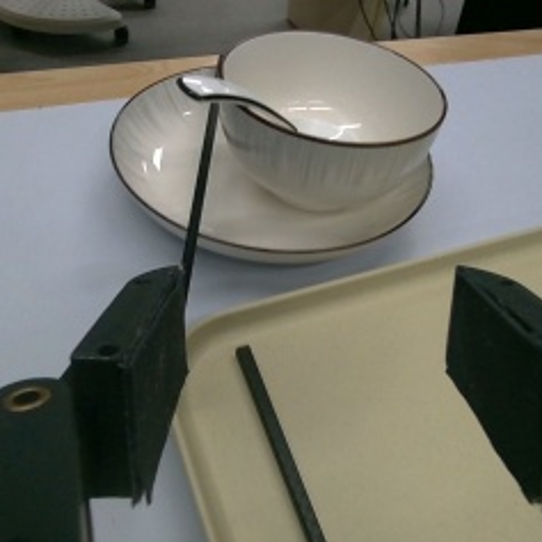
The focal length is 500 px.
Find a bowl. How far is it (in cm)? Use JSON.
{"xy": [360, 99], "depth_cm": 28.8}
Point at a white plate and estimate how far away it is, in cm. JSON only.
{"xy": [257, 229], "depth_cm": 26.5}
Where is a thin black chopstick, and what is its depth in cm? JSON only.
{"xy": [243, 353], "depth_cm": 21.4}
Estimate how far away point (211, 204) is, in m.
0.28
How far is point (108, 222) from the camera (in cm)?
26.8
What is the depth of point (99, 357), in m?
0.07
